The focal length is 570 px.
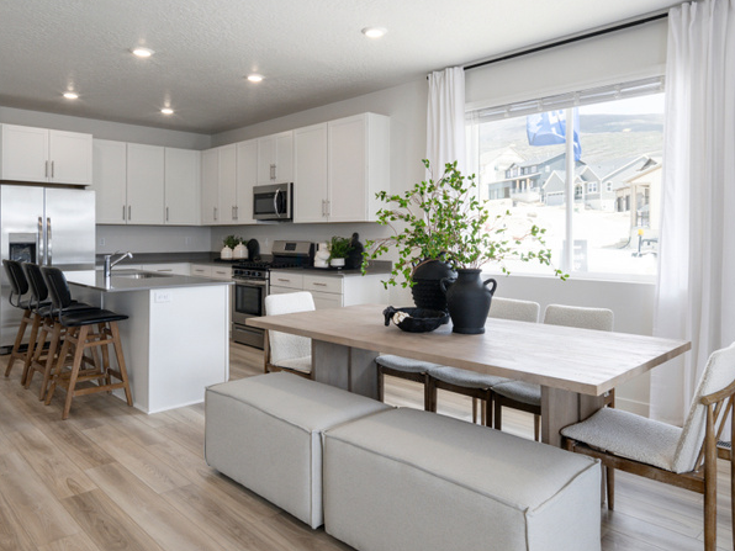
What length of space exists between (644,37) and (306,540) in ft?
11.5

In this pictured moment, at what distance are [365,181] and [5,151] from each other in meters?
3.62

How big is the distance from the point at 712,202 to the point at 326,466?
8.70 ft

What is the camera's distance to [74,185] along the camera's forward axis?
20.7 ft

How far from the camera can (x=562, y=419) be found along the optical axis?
2218 mm

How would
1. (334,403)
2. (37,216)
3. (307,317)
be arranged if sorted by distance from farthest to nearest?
(37,216) → (307,317) → (334,403)

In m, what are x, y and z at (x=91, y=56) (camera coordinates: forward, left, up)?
(4.28, 2.11, 1.69)

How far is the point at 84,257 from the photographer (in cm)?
600

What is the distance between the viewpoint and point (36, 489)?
2.74m

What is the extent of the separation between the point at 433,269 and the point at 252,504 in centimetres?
132

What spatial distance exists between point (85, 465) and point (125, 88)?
3.65 m

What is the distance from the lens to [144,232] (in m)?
7.32

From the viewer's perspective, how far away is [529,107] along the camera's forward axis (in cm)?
422

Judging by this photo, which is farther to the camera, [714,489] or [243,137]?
[243,137]

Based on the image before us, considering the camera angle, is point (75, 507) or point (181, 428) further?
point (181, 428)

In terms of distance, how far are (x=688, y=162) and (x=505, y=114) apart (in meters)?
1.45

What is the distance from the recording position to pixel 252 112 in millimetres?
6414

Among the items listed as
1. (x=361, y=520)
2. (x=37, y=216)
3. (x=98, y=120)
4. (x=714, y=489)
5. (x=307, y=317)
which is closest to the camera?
(x=714, y=489)

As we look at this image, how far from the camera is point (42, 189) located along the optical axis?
564 cm

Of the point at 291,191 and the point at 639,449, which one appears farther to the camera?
the point at 291,191

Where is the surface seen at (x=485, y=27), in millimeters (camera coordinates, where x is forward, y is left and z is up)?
(3694, -791, 1669)

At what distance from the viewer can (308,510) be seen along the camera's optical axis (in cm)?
234

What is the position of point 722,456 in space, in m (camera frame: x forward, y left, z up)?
(2.06, -1.26, -0.64)
